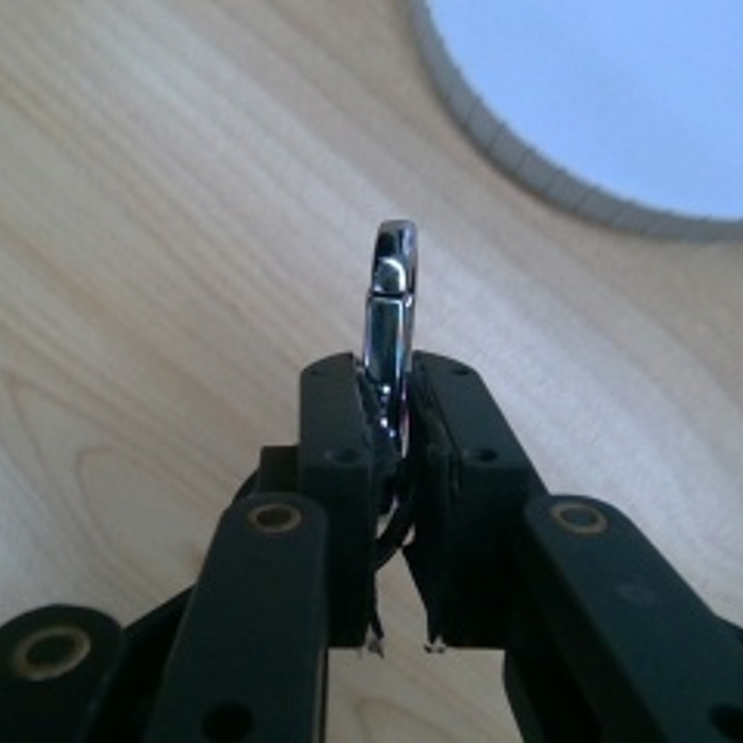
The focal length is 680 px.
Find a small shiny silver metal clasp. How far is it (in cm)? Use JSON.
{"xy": [388, 301], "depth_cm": 9.4}
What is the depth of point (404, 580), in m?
0.179
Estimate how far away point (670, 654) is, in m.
0.053
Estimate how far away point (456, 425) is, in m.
0.085
